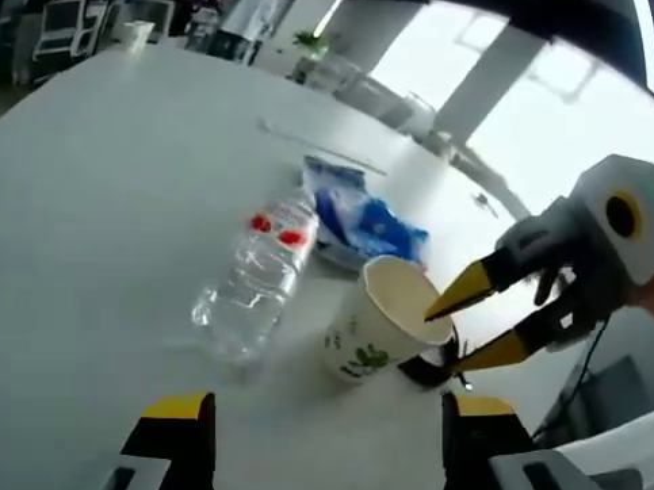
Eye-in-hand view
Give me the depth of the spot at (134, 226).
196 mm
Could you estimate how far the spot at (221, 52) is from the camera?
2126 mm
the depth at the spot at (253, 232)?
186 mm
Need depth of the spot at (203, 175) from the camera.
288 mm
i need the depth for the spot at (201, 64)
639 mm
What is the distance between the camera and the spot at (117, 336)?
134 mm
